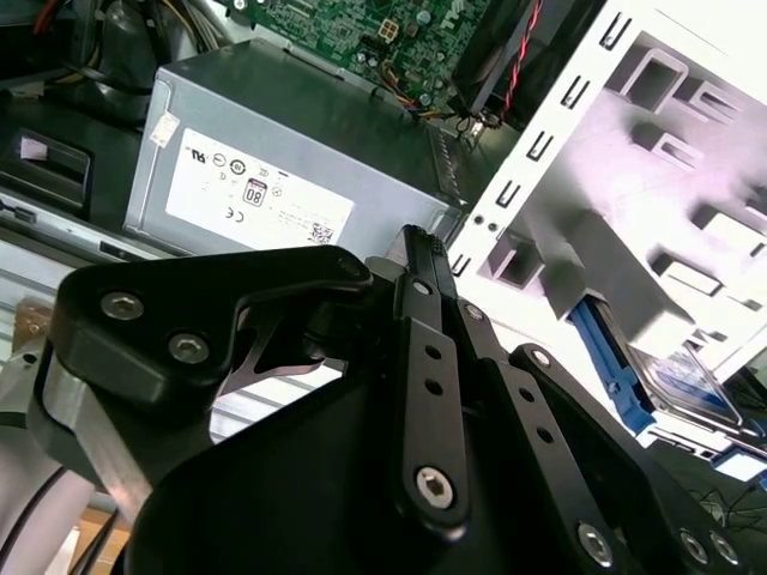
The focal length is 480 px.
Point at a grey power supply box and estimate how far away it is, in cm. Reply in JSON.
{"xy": [267, 155], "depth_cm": 20.2}
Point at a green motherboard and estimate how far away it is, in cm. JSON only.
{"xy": [422, 36], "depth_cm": 29.9}
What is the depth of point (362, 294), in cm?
11.6
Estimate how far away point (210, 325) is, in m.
0.08
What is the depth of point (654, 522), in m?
0.08
